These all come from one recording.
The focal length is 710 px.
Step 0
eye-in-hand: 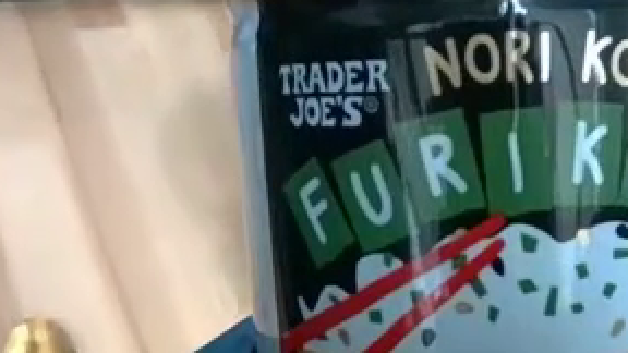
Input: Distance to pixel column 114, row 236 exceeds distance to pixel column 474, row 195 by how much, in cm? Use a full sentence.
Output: The range offset of pixel column 114, row 236 beyond pixel column 474, row 195 is 42.2 cm.
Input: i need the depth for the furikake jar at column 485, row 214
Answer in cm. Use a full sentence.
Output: The estimated depth of the furikake jar at column 485, row 214 from the camera is 6.8 cm.
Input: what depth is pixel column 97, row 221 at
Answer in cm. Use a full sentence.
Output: From the lens, pixel column 97, row 221 is about 49.3 cm away.
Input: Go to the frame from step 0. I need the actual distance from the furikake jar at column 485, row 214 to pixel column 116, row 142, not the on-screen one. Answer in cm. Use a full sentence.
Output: The distance from the furikake jar at column 485, row 214 to pixel column 116, row 142 is 49.2 cm.
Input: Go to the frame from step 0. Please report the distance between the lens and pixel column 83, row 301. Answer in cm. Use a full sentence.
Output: The scene depth at pixel column 83, row 301 is 45.8 cm.
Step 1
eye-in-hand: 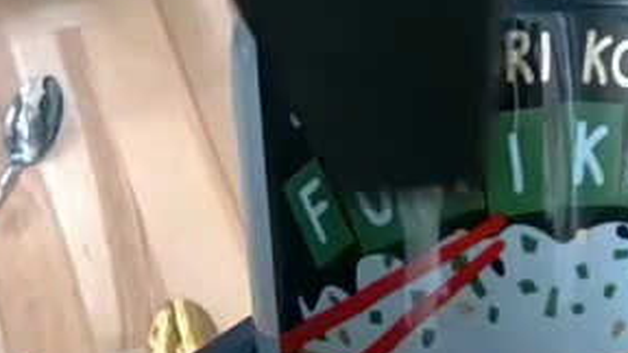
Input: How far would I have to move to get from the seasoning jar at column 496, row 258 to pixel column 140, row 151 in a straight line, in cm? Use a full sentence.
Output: The distance of the seasoning jar at column 496, row 258 from pixel column 140, row 151 is about 42.5 cm.
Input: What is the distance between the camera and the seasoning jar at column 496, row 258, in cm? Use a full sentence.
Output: The scene depth at the seasoning jar at column 496, row 258 is 6.8 cm.
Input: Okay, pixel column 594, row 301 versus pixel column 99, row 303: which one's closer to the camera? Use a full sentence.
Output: In the comparison between pixel column 594, row 301 and pixel column 99, row 303, the closer to the camera is pixel column 594, row 301.
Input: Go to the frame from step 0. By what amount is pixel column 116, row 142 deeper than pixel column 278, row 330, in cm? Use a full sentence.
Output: Relative to the camera, pixel column 116, row 142 is deeper than pixel column 278, row 330 by 45.3 cm.
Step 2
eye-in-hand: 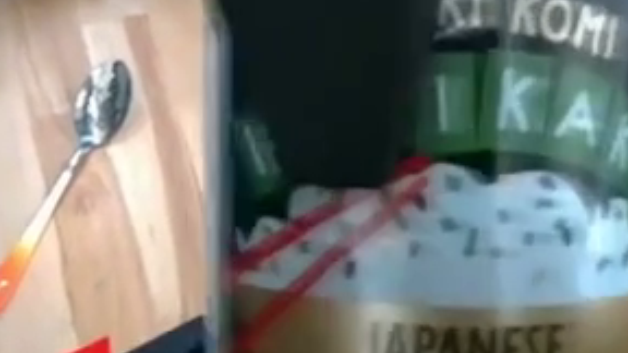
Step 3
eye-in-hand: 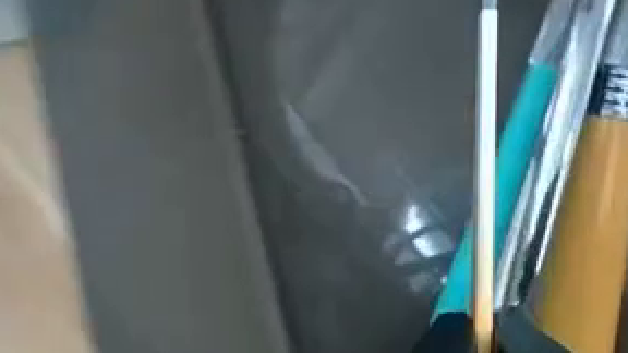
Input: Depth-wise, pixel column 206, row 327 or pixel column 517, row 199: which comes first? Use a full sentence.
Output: Checking pixel column 206, row 327 against pixel column 517, row 199, the one with less depth is pixel column 517, row 199.
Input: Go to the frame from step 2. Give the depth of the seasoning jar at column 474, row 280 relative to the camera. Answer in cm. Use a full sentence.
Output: The seasoning jar at column 474, row 280 lies at roughly 6.5 cm from the camera.
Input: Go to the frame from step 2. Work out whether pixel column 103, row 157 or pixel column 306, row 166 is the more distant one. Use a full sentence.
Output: Of pixel column 103, row 157 and pixel column 306, row 166, the camera is farther from pixel column 103, row 157.
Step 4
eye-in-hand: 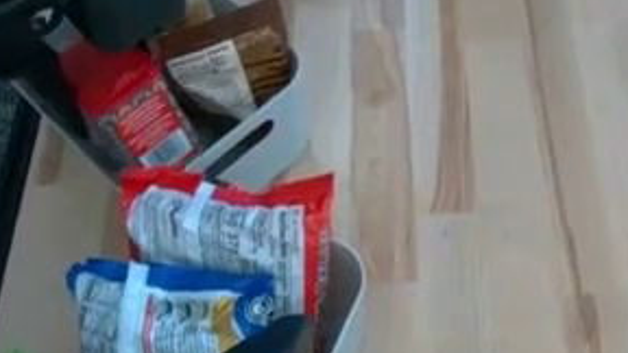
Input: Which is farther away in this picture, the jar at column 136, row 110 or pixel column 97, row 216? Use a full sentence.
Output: In terms of distance to the camera, between the jar at column 136, row 110 and pixel column 97, row 216 the larger belongs to pixel column 97, row 216.
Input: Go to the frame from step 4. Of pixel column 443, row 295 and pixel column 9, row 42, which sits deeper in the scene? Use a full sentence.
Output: Looking at pixel column 443, row 295 and pixel column 9, row 42, the one further back is pixel column 443, row 295.
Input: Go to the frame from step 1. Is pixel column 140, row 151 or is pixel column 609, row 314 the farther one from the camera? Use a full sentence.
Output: Of pixel column 140, row 151 and pixel column 609, row 314, the one farther from the camera is pixel column 140, row 151.
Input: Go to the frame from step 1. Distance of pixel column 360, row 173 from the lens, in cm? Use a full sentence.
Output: The estimated depth of pixel column 360, row 173 from the camera is 6.4 cm.
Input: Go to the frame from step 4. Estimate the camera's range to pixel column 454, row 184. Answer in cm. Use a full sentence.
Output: The distance from the camera to pixel column 454, row 184 comes out to 48.4 cm.
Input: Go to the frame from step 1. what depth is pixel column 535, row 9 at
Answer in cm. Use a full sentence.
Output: The depth of pixel column 535, row 9 is 6.7 cm.
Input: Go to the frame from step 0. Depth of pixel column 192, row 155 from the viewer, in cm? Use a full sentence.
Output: Pixel column 192, row 155 has a depth from the camera of 54.7 cm.
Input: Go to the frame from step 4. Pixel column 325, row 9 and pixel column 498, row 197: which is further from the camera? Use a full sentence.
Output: From the camera's viewpoint, the farther of pixel column 325, row 9 and pixel column 498, row 197 is pixel column 325, row 9.
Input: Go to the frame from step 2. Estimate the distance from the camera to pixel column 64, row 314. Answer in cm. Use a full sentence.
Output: Relative to the camera, pixel column 64, row 314 sits at a depth of 41.7 cm.
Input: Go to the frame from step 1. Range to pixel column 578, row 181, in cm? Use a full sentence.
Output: In camera coordinates, pixel column 578, row 181 has a depth of 6.7 cm.
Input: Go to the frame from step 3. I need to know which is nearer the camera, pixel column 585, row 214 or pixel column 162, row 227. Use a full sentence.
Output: Comparing pixel column 585, row 214 and pixel column 162, row 227, the smaller distance from the camera belongs to pixel column 585, row 214.
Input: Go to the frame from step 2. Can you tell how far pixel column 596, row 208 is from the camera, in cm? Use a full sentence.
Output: Looking through the camera, pixel column 596, row 208 is about 6.8 cm away.
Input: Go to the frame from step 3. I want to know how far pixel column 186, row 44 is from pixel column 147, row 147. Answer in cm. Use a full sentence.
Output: Pixel column 186, row 44 and pixel column 147, row 147 are 2.4 cm apart.
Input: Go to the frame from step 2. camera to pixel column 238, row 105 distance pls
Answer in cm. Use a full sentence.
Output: The range from the camera to pixel column 238, row 105 is 7.2 cm.
